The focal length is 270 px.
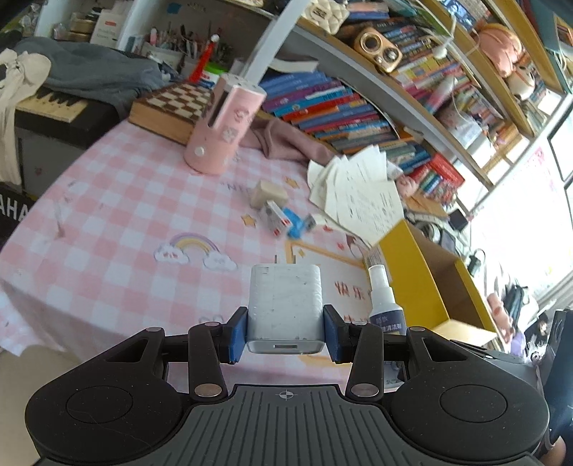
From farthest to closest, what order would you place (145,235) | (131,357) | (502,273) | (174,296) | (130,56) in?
(502,273)
(130,56)
(145,235)
(174,296)
(131,357)

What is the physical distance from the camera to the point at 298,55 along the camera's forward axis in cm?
62.3

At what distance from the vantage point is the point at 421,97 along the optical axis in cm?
67.2

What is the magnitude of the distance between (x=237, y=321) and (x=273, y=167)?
0.51 metres

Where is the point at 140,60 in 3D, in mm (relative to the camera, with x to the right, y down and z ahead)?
(-344, -435, 437)

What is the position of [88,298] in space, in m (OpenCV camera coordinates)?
(-0.195, 0.049, 0.206)

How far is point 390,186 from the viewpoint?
791 millimetres

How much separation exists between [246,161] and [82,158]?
1.079ft

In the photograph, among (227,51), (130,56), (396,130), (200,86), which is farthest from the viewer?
(396,130)

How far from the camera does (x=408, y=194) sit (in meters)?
0.83

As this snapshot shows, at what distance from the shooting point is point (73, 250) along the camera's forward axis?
0.730ft

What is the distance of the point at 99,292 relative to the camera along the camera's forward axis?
216 millimetres

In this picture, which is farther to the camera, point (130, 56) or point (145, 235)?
point (130, 56)

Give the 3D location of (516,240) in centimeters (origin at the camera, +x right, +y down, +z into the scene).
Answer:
(171.7, -5.3, 146.4)

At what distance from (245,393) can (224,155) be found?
1.358 feet

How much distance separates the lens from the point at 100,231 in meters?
0.26

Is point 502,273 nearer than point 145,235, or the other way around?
point 145,235

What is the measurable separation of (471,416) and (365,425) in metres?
0.03

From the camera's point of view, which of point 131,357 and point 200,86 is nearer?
point 131,357

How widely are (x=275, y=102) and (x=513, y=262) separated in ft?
7.16

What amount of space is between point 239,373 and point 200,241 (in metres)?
0.17

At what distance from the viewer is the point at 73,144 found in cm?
33.5

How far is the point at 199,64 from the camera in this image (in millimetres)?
538
